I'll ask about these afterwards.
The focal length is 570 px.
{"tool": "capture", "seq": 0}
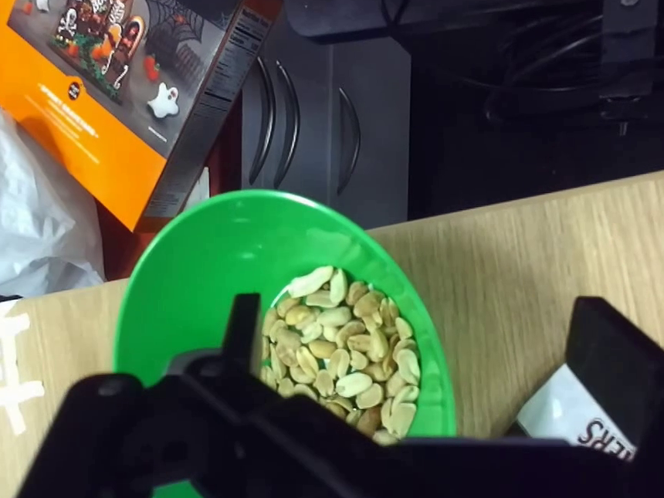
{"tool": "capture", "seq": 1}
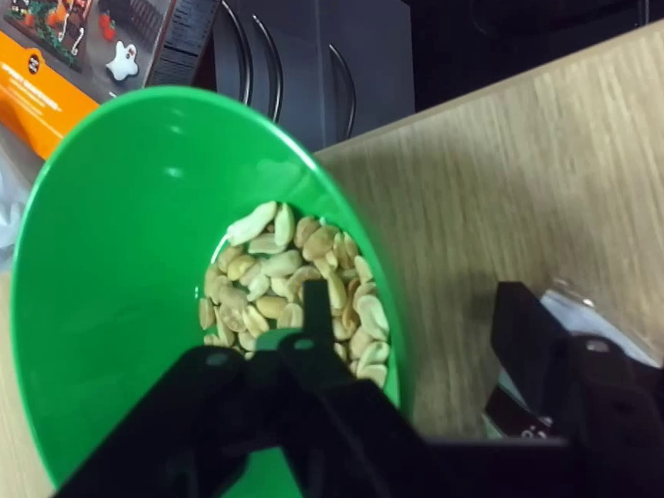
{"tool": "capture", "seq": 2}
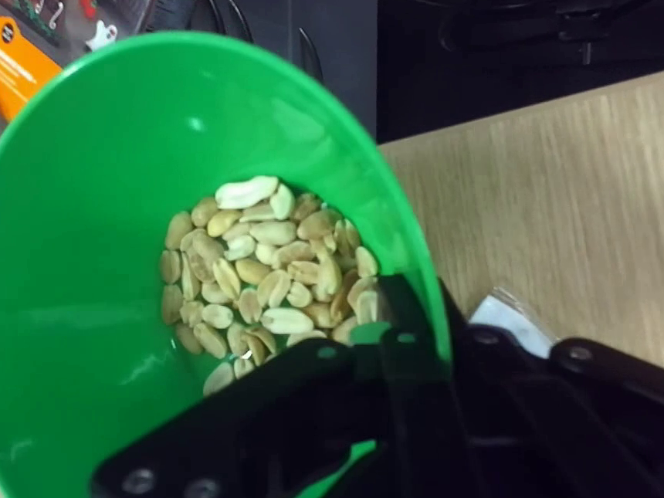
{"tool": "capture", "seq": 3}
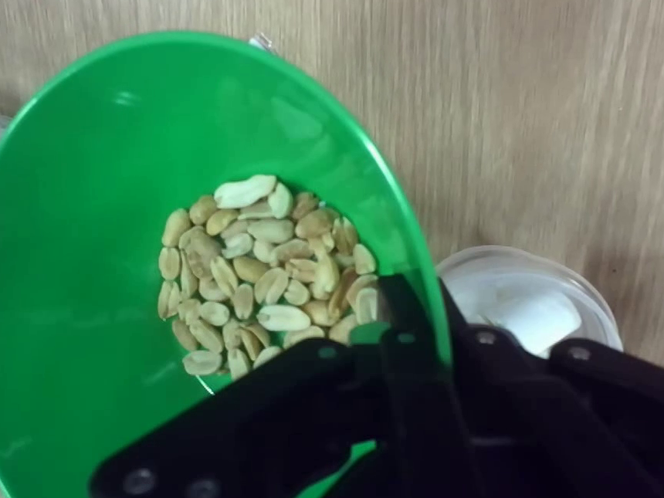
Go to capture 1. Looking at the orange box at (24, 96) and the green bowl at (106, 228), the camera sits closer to the green bowl.
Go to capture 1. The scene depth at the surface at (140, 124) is 17.9 centimetres.
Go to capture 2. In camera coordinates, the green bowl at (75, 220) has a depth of 20.4 centimetres.
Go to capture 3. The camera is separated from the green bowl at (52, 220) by 20.3 centimetres.
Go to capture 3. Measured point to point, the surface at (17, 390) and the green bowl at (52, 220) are 6.1 centimetres apart.
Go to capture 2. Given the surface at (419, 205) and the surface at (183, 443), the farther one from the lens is the surface at (419, 205).
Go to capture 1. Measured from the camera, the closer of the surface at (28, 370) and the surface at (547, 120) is the surface at (547, 120).
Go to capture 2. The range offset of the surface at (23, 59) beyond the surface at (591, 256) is 35.2 centimetres.
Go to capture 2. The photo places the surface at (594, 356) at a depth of 12.0 centimetres.
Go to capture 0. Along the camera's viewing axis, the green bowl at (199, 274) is 27.6 centimetres out.
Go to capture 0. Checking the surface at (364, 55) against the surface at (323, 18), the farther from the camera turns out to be the surface at (364, 55).
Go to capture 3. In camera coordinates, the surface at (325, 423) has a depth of 12.2 centimetres.
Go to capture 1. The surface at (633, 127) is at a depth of 15.5 centimetres.
